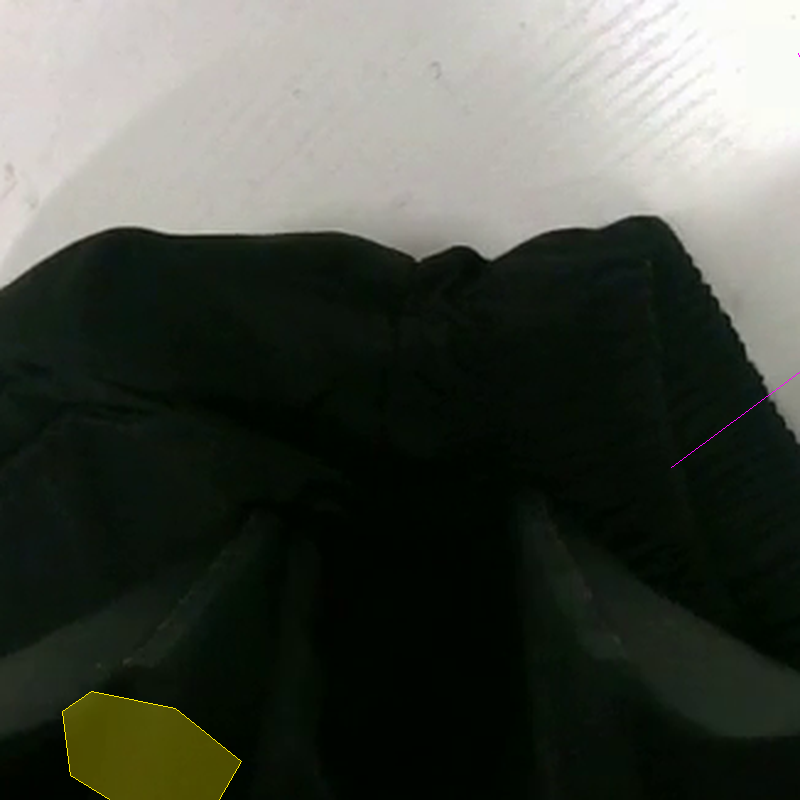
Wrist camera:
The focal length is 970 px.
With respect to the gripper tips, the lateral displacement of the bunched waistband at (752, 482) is 5 centimetres to the right.
